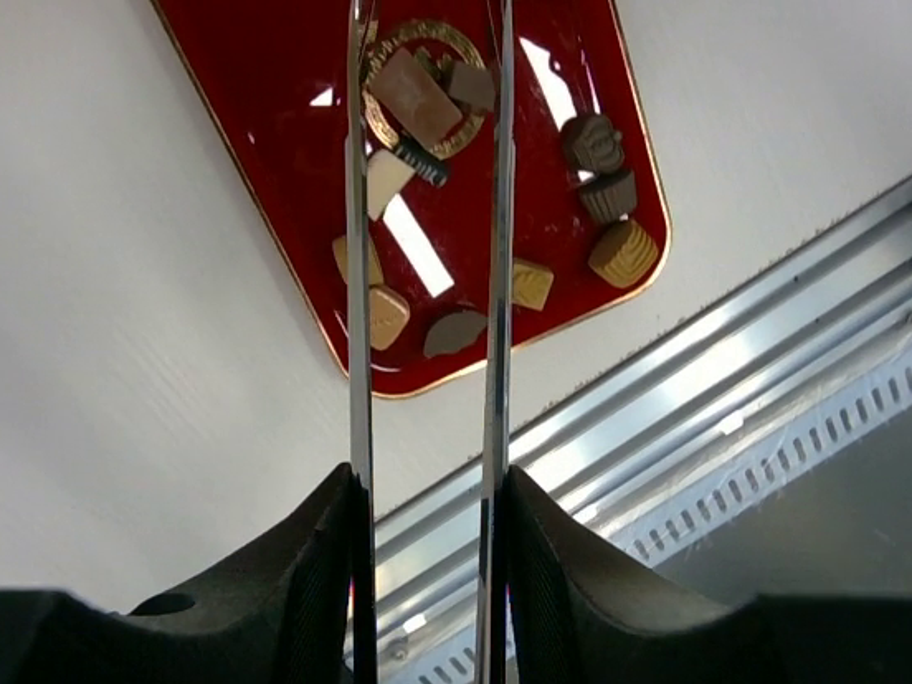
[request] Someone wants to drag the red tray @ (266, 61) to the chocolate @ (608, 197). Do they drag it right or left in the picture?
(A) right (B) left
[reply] (A) right
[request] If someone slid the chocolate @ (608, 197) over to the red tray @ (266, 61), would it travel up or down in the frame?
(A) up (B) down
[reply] (A) up
